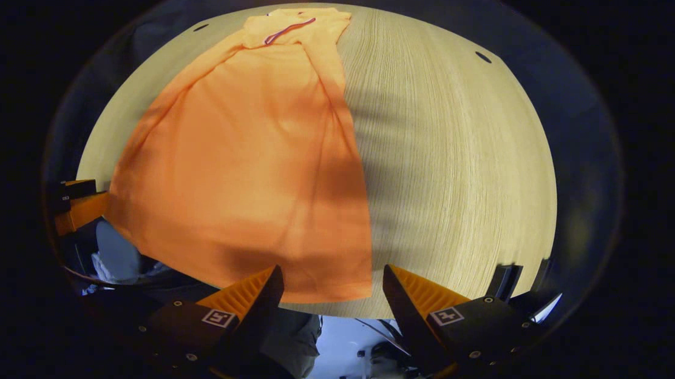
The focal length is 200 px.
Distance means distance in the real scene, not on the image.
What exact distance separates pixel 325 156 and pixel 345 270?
0.374 ft

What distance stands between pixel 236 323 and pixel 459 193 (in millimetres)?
222

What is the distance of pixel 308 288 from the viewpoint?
0.483 feet

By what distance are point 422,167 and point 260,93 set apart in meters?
0.193

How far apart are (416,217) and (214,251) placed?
7.45 inches

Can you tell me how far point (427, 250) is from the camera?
0.160 meters

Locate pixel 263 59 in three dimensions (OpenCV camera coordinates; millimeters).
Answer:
(-97, -199, 192)

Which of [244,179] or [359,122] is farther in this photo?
[359,122]

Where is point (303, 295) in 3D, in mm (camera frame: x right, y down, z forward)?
(-28, 105, 146)

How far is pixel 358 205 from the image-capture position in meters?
0.165

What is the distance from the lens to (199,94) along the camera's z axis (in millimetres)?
172

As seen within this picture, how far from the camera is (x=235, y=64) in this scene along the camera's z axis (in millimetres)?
187

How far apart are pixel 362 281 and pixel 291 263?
64mm

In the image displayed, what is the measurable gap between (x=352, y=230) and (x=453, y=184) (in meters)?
0.120

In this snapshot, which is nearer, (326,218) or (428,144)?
(326,218)

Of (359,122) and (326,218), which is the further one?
(359,122)

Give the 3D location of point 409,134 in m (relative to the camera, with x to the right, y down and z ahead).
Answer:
(0.076, -0.066, 0.188)

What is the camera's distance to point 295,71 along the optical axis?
7.47 inches

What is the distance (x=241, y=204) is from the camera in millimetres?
154

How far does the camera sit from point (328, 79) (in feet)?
0.627

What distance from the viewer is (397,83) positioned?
208 millimetres
